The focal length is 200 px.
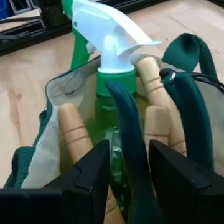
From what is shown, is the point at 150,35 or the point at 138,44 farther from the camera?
the point at 150,35

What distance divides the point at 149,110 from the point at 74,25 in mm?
93

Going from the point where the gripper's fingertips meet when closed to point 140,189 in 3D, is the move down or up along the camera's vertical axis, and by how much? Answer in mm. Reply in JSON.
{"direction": "down", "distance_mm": 20}

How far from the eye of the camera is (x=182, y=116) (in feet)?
0.324

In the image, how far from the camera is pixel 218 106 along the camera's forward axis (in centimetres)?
12.2

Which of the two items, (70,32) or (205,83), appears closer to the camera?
(205,83)

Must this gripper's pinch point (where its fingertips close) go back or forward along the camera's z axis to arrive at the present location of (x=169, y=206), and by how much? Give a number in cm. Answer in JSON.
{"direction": "back", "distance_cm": 3.2}

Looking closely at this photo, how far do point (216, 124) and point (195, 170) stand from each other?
6.8 centimetres

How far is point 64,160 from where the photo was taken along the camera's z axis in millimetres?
127

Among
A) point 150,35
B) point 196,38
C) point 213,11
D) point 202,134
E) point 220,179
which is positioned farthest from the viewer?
point 213,11

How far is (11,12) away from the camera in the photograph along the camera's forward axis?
1845mm

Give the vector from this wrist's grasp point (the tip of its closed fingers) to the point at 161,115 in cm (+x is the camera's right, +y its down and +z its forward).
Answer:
(2.0, -1.7, 0.7)

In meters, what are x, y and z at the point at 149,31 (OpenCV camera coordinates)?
(0.080, -0.174, 0.434)

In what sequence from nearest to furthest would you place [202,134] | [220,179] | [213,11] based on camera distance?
1. [220,179]
2. [202,134]
3. [213,11]

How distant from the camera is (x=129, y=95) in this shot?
0.097 metres

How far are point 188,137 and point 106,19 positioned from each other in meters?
0.092

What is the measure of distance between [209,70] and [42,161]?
0.504 ft

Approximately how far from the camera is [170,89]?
9.9 centimetres

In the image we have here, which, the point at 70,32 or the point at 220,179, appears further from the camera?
the point at 70,32

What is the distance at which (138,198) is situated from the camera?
103 mm

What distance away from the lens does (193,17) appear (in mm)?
451

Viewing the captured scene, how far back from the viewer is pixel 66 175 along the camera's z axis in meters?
0.067

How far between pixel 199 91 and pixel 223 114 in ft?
0.126

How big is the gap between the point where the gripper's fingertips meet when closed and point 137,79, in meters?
0.061

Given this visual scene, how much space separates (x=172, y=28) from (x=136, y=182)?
41.0cm

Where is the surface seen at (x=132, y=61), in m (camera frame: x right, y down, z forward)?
(0.015, -0.037, 0.148)

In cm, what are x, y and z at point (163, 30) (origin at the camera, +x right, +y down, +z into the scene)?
(11.1, -17.3, 43.0)
